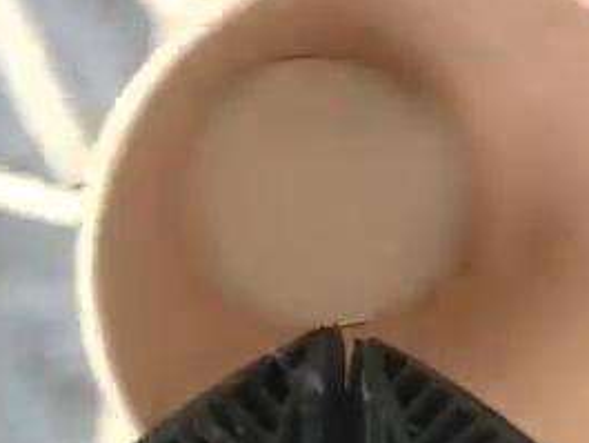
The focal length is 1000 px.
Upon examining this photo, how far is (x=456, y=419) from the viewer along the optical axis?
113 millimetres

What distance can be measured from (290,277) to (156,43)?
0.175ft

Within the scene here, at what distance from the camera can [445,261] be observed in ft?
0.663

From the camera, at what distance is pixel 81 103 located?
206 millimetres

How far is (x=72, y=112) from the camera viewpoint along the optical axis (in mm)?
207

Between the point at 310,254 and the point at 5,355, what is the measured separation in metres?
0.066

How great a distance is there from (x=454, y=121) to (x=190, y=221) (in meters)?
0.056

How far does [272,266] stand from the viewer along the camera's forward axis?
0.671 feet

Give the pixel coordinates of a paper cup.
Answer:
(578, 208)

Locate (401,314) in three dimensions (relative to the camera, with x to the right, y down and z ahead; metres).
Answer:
(0.022, 0.019, 0.203)

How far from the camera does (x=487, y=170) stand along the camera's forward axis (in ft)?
0.630

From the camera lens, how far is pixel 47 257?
0.212m

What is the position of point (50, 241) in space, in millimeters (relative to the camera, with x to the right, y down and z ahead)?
(-49, 4, 211)

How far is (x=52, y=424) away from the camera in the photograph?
216mm
